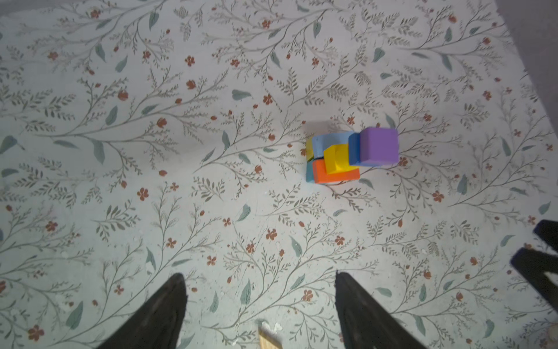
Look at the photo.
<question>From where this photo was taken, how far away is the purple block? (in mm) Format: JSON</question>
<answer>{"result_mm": 178}</answer>
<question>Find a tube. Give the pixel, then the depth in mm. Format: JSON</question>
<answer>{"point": null, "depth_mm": null}</answer>
